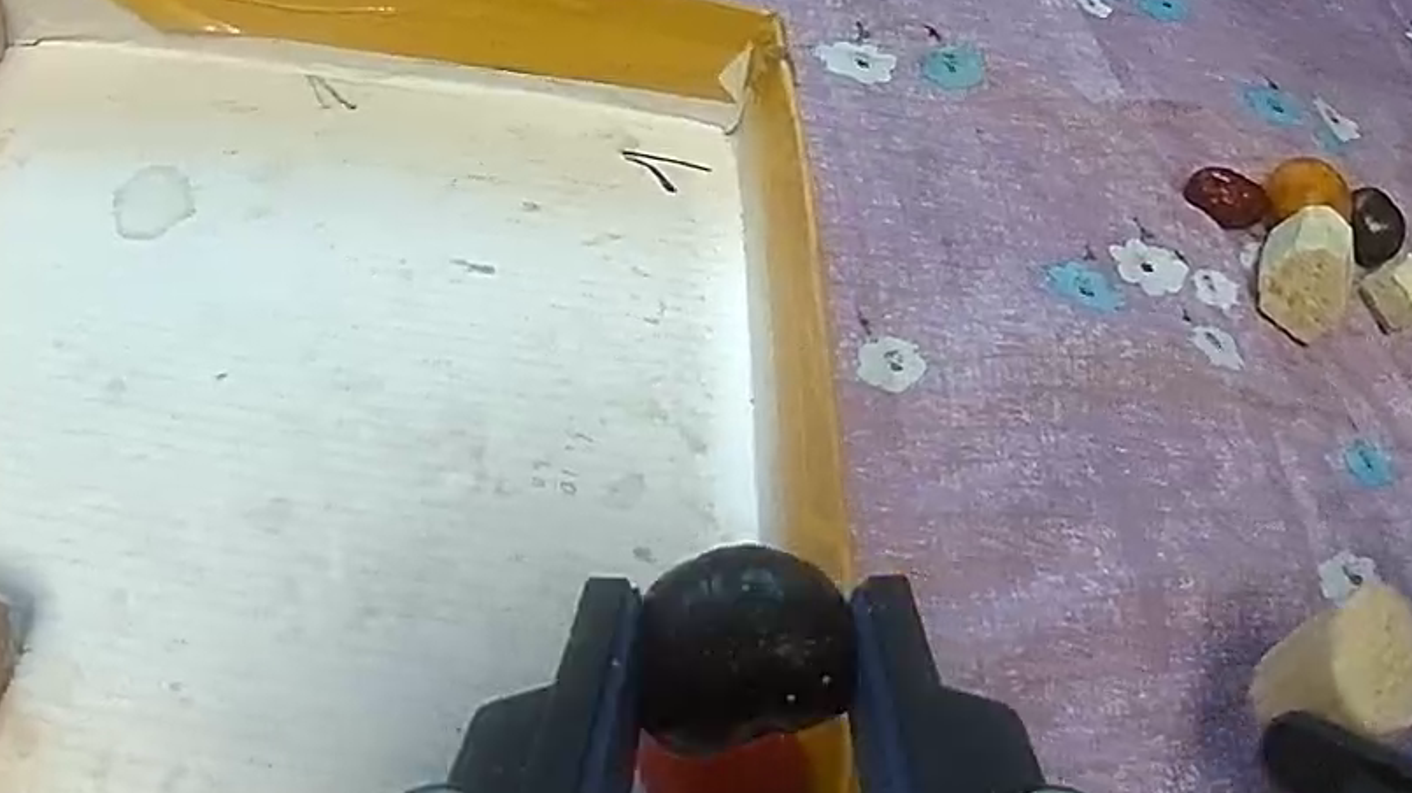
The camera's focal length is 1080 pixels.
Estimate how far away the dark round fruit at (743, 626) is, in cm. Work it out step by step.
True size ≈ 2.1 cm
Opposite edges: (739, 547), (749, 739)
Size in the image = √((749 − 739)² + (739 − 547)²) = 192 px
Depth = focal length × true size ÷ size in the image = 1080 × 2.1 ÷ 192 = 11.8 cm
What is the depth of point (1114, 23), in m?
0.394
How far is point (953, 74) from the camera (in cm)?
34.2
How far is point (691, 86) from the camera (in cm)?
29.3
